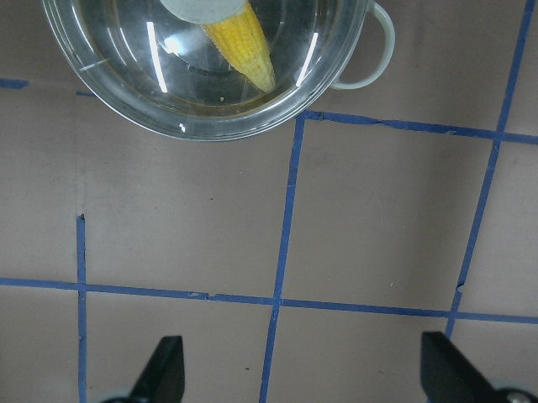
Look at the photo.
Point the gripper at the corn: going by the camera picture, up or down?
up
In the approach direction, what's the distance between the fingertips and the corn? Answer in millimetres.
192 mm
How far forward along the tool axis does the lid at (161, 69) sit relative to the gripper's fingertips? Answer in millimetres.
248 mm
From the wrist camera, does the lid at (161, 69) show up left or right of the gripper?
left
how far left or right do the fingers have to go to be in line with the corn
Answer in millimetres.
41 mm left
I'm the arm. In my wrist camera, how far is the lid at (161, 69) above or below where I'm pointing? Answer in millimetres.
170 mm up
